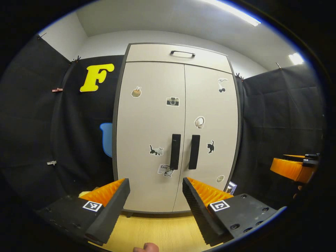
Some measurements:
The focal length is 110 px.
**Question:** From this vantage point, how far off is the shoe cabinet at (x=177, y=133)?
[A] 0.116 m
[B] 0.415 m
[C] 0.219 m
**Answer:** B

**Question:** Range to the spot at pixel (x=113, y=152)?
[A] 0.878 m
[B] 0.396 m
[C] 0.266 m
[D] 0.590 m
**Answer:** B

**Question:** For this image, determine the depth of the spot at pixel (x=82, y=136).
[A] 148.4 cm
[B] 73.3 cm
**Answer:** B

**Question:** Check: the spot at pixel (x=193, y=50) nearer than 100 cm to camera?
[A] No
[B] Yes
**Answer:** B

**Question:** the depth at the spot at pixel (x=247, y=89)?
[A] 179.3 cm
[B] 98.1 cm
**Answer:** B

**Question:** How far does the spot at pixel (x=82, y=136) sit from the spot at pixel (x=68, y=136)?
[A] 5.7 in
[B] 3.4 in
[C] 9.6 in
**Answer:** A

